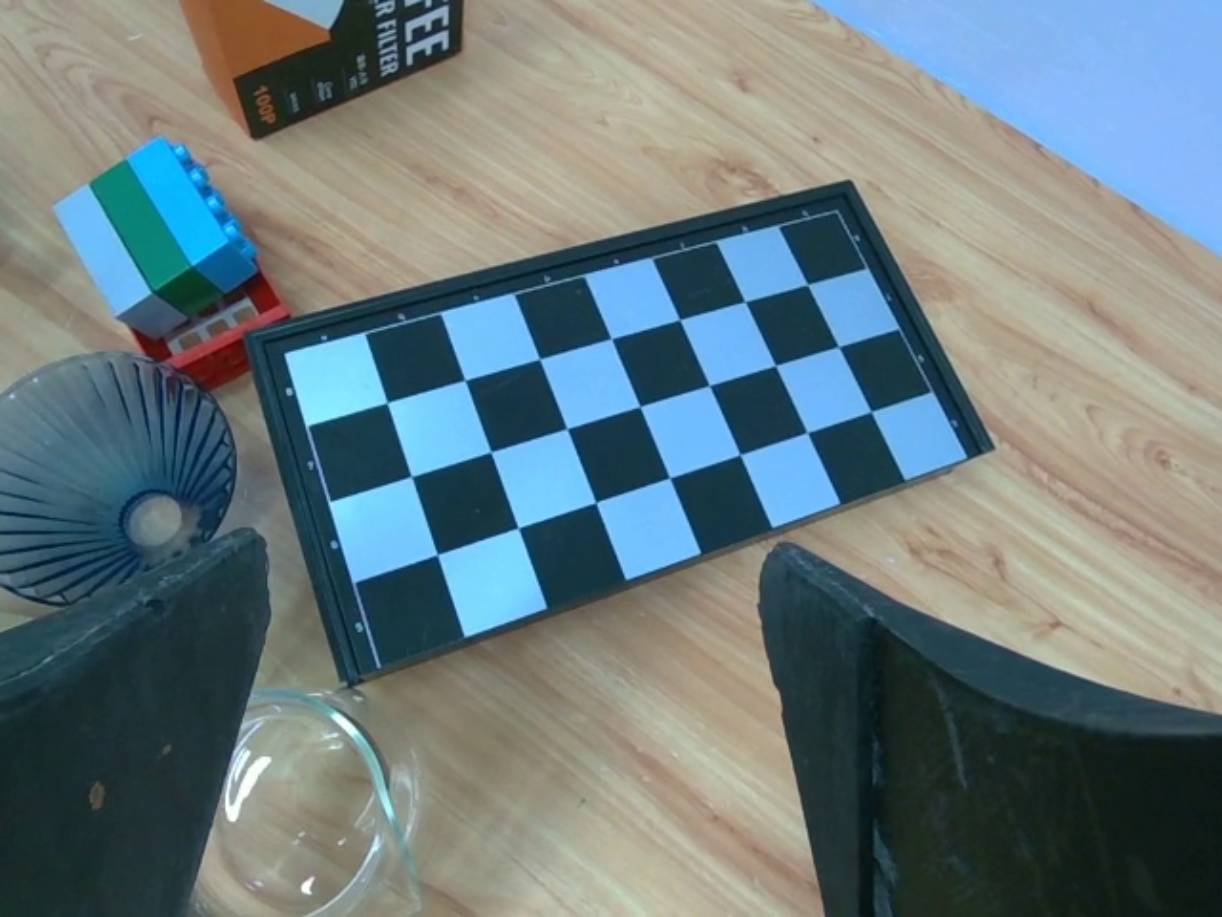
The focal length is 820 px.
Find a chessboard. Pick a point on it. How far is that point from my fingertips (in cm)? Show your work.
Where the fingertips would meet: at (512, 553), depth ≈ 14.9 cm
Chessboard: at (568, 419), depth ≈ 36.6 cm
Forward = object depth − fingertip depth = 36.6 − 14.9 = 21.7 cm
Right of the fingertips ≈ 1.6 cm
Down from the fingertips ≈ -3.3 cm
Total distance = √(forward² + right² + down²) = √(21.7² + 1.6² + (-3.3)²) = 22.0 cm
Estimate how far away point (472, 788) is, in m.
0.35
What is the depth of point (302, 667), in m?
0.35
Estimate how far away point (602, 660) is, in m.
0.37
